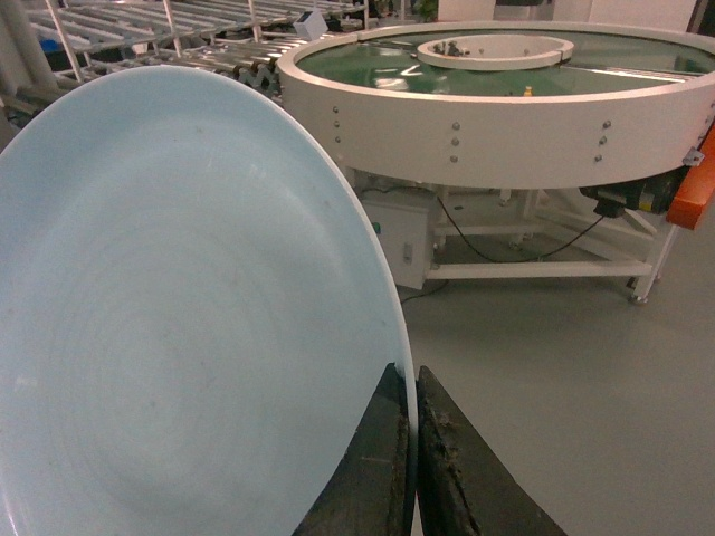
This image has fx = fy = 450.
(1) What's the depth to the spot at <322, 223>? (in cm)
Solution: around 11.3 centimeters
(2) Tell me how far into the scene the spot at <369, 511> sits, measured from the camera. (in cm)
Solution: around 6.2 centimeters
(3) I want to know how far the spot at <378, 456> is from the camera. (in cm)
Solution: around 7.1 centimeters
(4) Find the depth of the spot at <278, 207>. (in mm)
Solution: around 120 millimeters
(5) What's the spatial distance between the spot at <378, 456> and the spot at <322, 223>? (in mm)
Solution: around 61 millimeters
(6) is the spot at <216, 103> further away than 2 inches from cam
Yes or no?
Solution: yes
